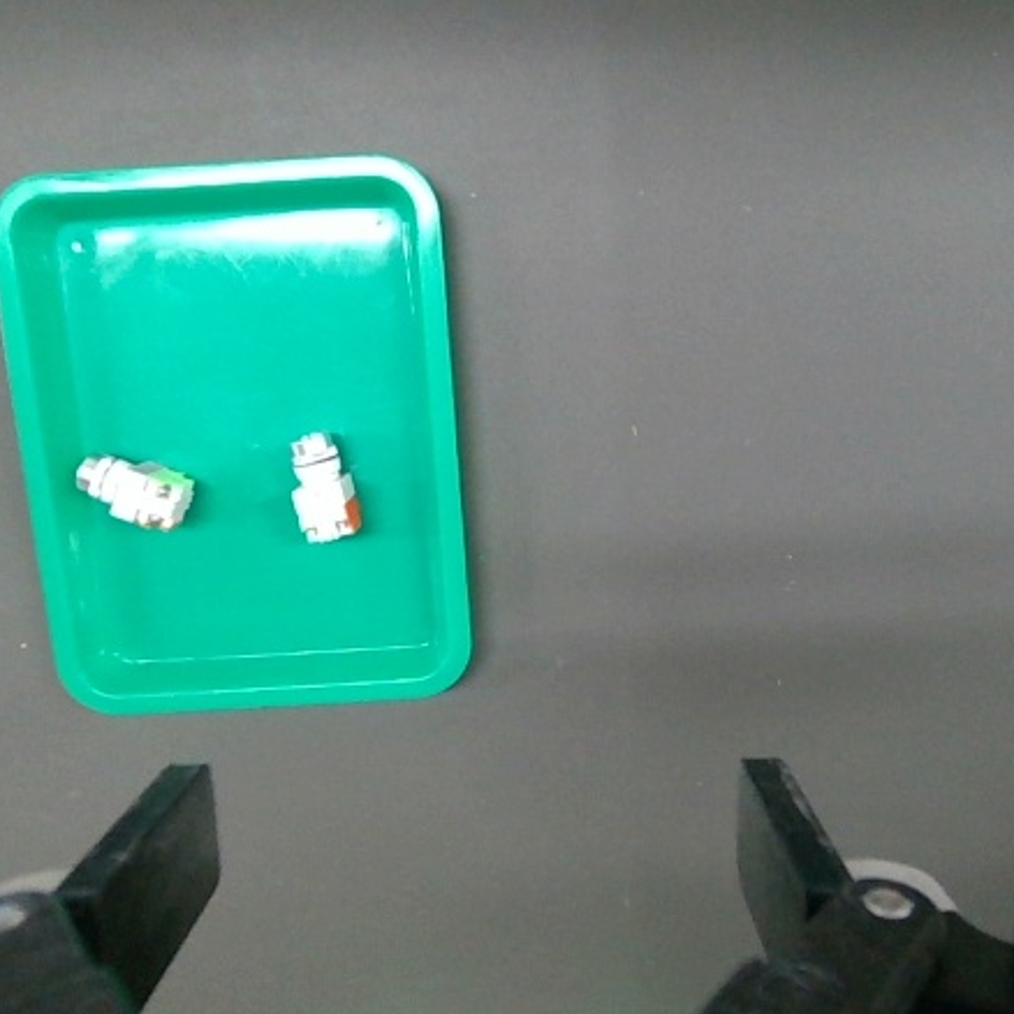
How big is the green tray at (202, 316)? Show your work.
True span ~ 33.0 cm
Edges: (211, 166), (249, 704)
Span in the image = sqrt((249 - 211)**2 + (704 - 166)**2) = 539 px
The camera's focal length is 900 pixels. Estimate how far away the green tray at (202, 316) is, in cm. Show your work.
Distance = focal length * true span / span in the image = 900 * 33.0 / 539 = 55.1 cm
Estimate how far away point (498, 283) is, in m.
0.56
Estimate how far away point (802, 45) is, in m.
0.54
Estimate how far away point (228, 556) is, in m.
0.58
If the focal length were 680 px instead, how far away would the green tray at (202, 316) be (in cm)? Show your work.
Distance = focal length * true span / span in the image = 680 * 33.0 / 539 = 41.6 cm
